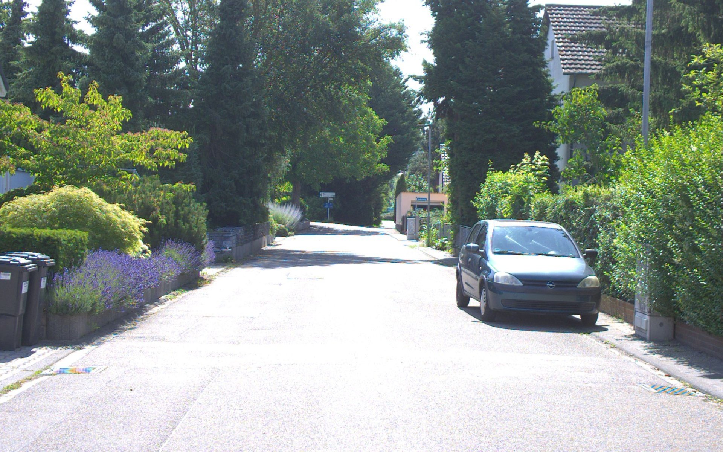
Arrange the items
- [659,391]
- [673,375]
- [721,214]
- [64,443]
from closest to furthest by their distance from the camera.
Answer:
1. [64,443]
2. [659,391]
3. [673,375]
4. [721,214]

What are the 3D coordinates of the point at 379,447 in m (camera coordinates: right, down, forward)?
(0.13, 1.43, 8.21)

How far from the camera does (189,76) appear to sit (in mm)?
38676

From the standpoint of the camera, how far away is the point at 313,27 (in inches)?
1639

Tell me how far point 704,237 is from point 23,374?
24.0 ft

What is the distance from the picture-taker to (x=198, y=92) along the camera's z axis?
125 feet

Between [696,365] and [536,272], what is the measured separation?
4222 mm

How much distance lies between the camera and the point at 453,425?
29.9ft

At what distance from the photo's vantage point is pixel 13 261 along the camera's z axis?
13.0 m

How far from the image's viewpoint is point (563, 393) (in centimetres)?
1096

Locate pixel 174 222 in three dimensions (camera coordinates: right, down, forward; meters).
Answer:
(-3.37, 0.01, 23.55)

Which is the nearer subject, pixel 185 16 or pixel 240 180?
pixel 240 180

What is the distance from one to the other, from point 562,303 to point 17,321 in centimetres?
759

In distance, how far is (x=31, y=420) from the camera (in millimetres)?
9080

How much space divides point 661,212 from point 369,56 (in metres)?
30.4

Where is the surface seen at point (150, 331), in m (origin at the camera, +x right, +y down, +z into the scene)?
(-2.48, 1.30, 15.38)

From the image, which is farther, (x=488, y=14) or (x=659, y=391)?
(x=488, y=14)

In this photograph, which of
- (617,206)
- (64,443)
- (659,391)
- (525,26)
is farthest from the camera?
(525,26)

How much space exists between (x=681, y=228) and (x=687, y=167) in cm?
74

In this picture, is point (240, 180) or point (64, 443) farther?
point (240, 180)

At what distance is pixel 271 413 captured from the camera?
945 cm

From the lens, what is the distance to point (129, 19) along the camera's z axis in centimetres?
3562

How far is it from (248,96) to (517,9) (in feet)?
34.8
